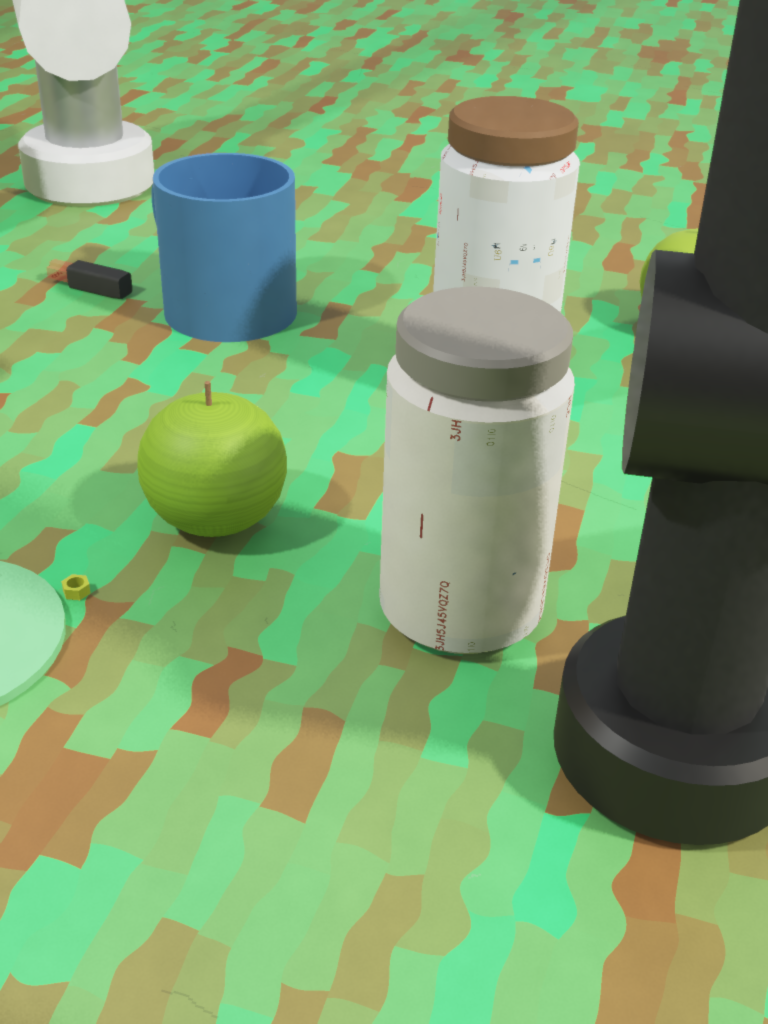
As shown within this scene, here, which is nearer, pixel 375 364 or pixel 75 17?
pixel 375 364

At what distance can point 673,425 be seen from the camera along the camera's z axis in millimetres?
298

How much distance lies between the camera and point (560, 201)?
52.9 cm

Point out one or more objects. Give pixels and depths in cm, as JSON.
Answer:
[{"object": "plug", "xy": [92, 278], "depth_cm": 68.2}, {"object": "jar", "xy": [473, 466], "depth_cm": 38.9}]

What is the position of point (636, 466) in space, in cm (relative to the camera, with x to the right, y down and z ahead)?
(6.7, -1.2, 31.4)

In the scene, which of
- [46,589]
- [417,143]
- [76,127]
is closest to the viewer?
[46,589]

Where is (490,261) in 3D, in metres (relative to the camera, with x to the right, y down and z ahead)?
(0.048, -0.114, 0.537)

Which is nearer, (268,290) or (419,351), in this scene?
(419,351)

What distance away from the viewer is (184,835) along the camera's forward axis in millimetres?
371

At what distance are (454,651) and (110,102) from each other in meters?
0.523

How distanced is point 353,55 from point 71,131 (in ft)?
1.443

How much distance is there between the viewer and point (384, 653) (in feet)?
1.452

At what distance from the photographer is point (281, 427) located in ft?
1.882

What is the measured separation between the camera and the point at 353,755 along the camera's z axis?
15.76 inches

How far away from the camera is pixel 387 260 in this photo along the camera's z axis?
74.2 centimetres

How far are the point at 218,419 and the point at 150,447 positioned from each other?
30 millimetres

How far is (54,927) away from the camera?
1.123ft

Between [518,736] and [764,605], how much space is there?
0.108 m
